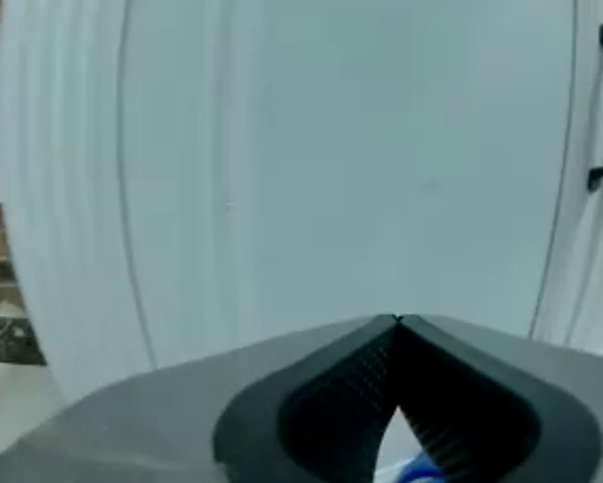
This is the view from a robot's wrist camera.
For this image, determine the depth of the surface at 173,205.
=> about 11.7 centimeters
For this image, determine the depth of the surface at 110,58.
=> about 9.3 centimeters
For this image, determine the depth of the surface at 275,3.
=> about 9.8 centimeters
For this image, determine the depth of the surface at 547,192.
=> about 16.5 centimeters
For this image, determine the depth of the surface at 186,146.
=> about 11.0 centimeters
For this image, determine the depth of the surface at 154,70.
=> about 9.8 centimeters
